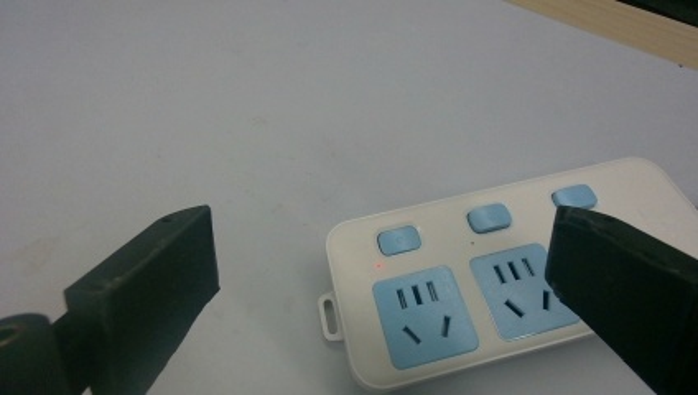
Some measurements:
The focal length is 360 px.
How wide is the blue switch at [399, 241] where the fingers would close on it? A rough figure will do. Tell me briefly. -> The real width of the blue switch at [399, 241] is roughly 1 centimetre.
